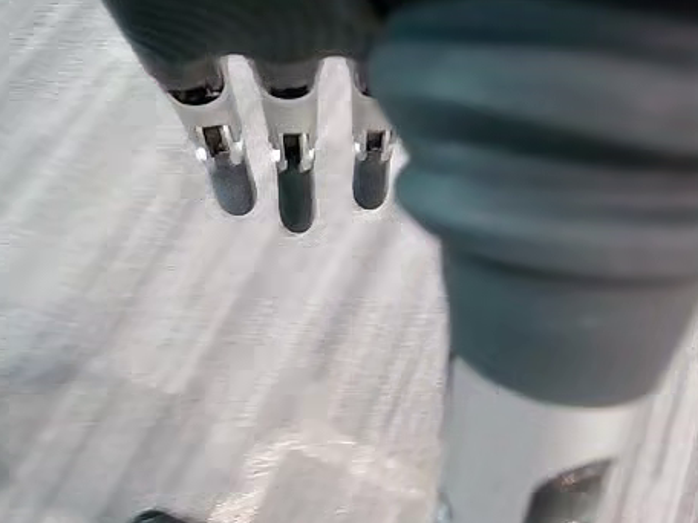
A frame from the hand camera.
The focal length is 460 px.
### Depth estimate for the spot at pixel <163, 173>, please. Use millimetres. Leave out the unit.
526

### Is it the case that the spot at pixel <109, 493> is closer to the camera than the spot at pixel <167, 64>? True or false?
False

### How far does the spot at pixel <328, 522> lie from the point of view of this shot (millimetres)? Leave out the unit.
532

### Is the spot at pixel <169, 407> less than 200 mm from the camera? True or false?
False

